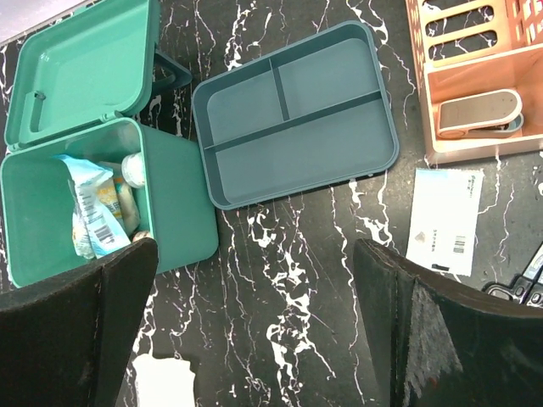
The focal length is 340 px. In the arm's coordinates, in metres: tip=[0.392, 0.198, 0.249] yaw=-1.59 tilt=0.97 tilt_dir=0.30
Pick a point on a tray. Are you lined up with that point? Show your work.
Tray: at (297, 120)
Spot straight below the gripper: (349, 226)
Error right in the picture ~ -0.051 m
Error up in the picture ~ 0.116 m
Picture right, in the arm's axes = (cos(yaw), sin(yaw)) = (cos(-1.59), sin(-1.59)) = (-0.019, -1.000)
Picture up, in the arm's axes = (-sin(yaw), cos(yaw)) = (1.000, -0.019)
Move = error right * picture right + error up * picture up = -0.051 * (-0.019, -1.000) + 0.116 * (1.000, -0.019) = (0.117, 0.049) m
Goal = tip + move = (0.392, 0.198) + (0.117, 0.049) = (0.509, 0.247) m
Length of the move = sqrt(0.117**2 + 0.049**2) = 0.127 m
Lined up (within 0.02 m)? 0.127 >= 0.02, so no
